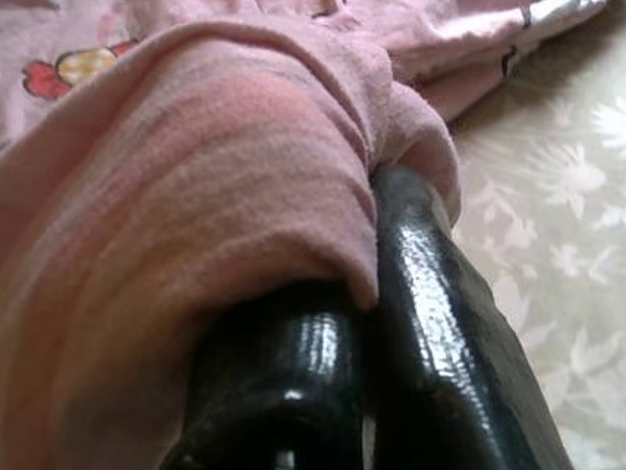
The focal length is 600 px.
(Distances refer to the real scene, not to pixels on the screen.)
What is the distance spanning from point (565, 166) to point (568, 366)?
206 mm

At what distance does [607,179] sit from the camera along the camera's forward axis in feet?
1.617

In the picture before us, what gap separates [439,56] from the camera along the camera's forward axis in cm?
49.7

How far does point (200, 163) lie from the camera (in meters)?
0.062

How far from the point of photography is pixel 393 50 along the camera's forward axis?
481mm

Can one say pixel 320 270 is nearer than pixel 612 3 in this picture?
Yes

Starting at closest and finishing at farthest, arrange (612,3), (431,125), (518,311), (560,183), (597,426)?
(431,125) → (597,426) → (518,311) → (560,183) → (612,3)

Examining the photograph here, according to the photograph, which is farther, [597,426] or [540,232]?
[540,232]

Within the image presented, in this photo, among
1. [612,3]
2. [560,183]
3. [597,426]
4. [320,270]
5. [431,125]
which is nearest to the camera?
[320,270]

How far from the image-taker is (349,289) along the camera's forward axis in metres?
0.060

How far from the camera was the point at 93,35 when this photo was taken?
575 mm

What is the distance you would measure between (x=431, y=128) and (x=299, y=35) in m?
0.037

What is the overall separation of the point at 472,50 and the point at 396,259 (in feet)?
1.630

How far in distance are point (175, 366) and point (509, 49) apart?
56.3 cm

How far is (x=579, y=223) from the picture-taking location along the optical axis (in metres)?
0.457

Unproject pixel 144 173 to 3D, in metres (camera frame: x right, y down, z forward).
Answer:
(-0.019, -0.007, 0.067)

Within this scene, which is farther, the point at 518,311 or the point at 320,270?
the point at 518,311

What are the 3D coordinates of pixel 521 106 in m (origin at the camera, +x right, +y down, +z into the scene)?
(0.202, -0.125, 0.560)

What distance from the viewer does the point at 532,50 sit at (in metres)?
0.589

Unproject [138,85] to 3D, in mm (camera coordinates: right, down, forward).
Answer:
(-25, -21, 83)

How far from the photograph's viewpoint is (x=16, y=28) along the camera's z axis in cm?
56.8

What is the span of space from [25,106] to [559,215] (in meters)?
0.455
